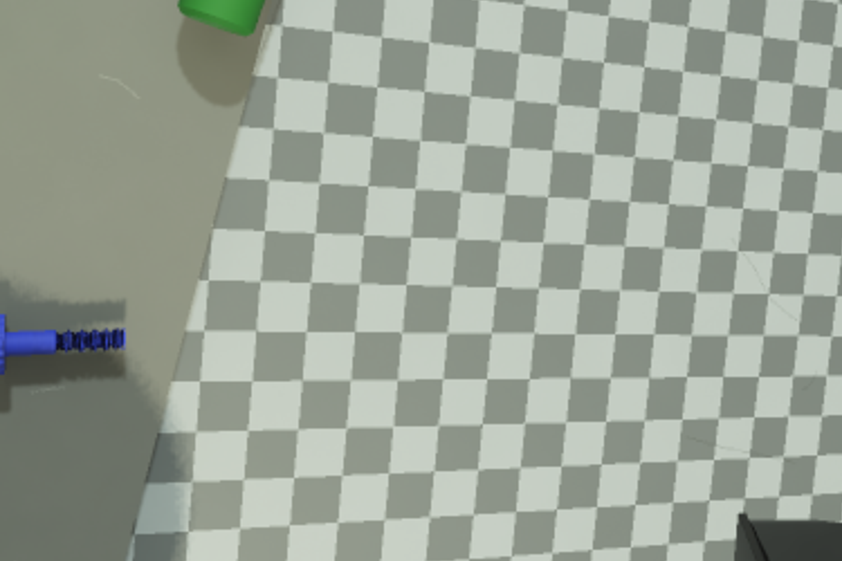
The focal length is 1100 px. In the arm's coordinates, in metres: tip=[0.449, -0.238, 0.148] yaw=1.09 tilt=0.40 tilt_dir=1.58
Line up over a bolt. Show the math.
Bolt: pixel (34, 342)
Where the gripper would land: (180, 272)
Error right in the picture ≈ -0.024 m
Error up in the picture ≈ -0.008 m
Picture right, in the arm's axes = (cos(yaw), sin(yaw)) = (cos(1.09), sin(1.09)) = (0.462, 0.887)
Picture up, in the arm's axes = (-sin(yaw), cos(yaw)) = (-0.887, 0.462)
Move = error right * picture right + error up * picture up = -0.024 * (0.462, 0.887) + (-0.008) * (-0.887, 0.462) = (-0.004, -0.025) m
Goal = tip + move = (0.449, -0.238) + (-0.004, -0.025) = (0.445, -0.263) m
Distance to move = sqrt((-0.004)^2 + (-0.025)^2) = 0.025 m
Lined up before moving (within 0.02 m)? 0.025 >= 0.02, so no
